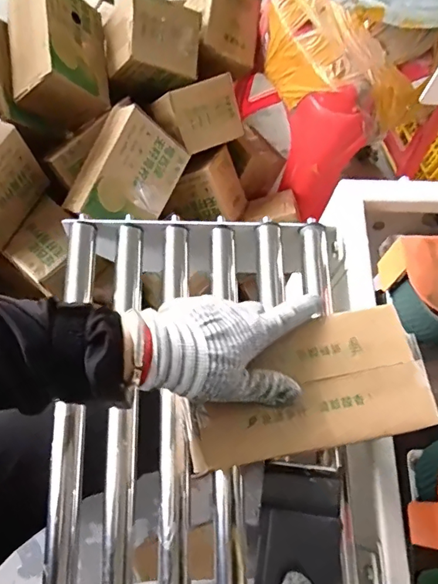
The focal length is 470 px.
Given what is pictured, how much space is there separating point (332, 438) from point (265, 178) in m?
0.69

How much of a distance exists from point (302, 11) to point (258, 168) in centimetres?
23.9

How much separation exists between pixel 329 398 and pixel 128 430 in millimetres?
205

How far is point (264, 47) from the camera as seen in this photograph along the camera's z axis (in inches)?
33.38

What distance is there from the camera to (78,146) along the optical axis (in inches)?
31.09

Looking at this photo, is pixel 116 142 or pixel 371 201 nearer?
pixel 371 201

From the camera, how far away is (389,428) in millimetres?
346

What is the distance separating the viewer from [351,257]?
0.57m

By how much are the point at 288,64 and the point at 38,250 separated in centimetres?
50.0

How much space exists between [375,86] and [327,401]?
1.915 feet

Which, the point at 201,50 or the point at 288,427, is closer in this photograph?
the point at 288,427

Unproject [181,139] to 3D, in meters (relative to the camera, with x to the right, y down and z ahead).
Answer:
(-0.063, -0.241, 0.807)

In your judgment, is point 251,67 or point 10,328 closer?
point 10,328

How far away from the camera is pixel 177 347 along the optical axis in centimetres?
30.7

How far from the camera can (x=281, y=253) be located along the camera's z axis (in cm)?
57.0

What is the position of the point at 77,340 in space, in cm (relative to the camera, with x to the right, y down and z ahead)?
(-9.1, 3.2, 29.4)

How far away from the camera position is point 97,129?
0.79 meters

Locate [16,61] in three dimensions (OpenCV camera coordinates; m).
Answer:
(-0.316, -0.349, 0.773)

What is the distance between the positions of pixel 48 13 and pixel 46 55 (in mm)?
60

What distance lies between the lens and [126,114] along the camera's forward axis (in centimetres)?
74.3

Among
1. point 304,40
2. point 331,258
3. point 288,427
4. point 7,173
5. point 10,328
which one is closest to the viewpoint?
point 10,328

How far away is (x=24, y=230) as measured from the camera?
0.78 meters

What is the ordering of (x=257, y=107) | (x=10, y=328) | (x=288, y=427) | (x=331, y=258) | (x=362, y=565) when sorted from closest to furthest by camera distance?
1. (x=10, y=328)
2. (x=288, y=427)
3. (x=362, y=565)
4. (x=331, y=258)
5. (x=257, y=107)
